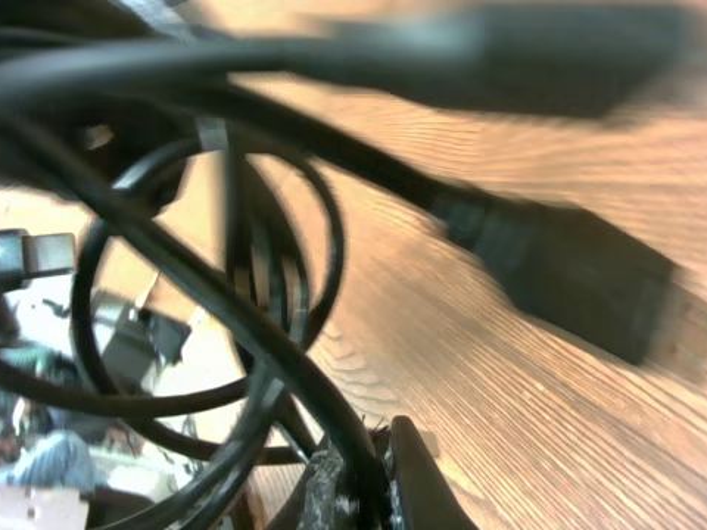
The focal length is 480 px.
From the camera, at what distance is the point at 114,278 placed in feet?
2.851

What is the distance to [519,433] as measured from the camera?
0.303m

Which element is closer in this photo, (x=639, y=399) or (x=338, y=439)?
(x=338, y=439)

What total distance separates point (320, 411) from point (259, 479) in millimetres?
483

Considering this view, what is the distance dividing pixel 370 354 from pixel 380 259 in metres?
0.112

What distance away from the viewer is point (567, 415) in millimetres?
283

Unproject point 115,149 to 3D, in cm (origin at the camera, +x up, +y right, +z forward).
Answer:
(3.7, -7.6, 15.9)

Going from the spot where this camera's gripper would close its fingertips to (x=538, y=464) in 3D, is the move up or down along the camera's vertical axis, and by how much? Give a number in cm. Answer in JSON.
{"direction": "down", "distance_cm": 8.7}

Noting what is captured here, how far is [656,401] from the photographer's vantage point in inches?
9.75

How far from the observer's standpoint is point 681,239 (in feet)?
0.903

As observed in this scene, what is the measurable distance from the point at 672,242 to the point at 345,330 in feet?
1.060

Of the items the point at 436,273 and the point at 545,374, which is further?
the point at 436,273

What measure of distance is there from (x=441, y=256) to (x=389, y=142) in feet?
0.836

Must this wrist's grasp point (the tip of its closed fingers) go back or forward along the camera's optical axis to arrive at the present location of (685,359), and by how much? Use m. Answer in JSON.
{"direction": "forward", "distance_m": 0.150}

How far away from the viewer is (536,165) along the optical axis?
1.314 ft

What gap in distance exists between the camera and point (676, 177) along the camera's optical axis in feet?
0.970

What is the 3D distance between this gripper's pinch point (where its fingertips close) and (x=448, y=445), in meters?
0.272

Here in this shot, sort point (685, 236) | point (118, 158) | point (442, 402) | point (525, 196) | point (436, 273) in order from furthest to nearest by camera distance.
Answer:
point (436, 273) → point (525, 196) → point (442, 402) → point (685, 236) → point (118, 158)

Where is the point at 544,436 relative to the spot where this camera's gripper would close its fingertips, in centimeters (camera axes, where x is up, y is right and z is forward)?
(-7.2, 11.2, 19.4)

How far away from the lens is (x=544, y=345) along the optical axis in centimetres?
31.7

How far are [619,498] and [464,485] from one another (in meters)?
0.103

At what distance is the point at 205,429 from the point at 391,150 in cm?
46.0

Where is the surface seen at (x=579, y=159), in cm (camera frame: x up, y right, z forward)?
(8.4, 17.9, 36.7)

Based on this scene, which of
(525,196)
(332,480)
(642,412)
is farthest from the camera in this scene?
(525,196)

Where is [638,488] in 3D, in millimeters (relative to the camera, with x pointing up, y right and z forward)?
(-115, 147, 236)

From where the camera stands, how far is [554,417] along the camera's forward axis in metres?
0.289

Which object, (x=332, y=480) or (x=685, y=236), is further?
(x=685, y=236)
